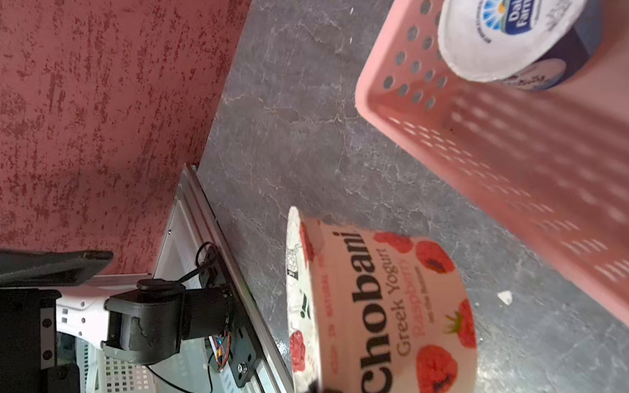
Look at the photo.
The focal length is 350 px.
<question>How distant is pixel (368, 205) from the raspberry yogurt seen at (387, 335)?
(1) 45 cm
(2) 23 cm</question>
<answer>(2) 23 cm</answer>
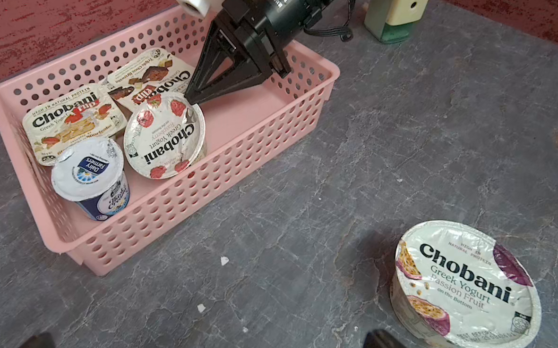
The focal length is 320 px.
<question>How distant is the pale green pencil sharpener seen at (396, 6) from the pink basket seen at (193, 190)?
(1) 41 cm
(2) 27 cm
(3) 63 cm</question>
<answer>(1) 41 cm</answer>
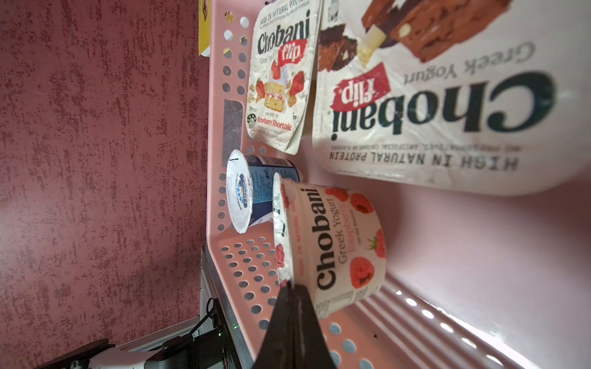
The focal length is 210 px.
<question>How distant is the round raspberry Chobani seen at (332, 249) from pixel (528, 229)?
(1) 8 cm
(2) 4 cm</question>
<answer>(1) 8 cm</answer>
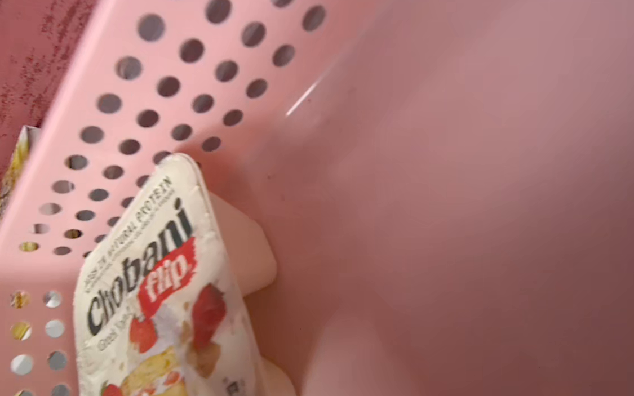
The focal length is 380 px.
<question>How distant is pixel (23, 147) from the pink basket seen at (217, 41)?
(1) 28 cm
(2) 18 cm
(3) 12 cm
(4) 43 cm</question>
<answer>(1) 28 cm</answer>
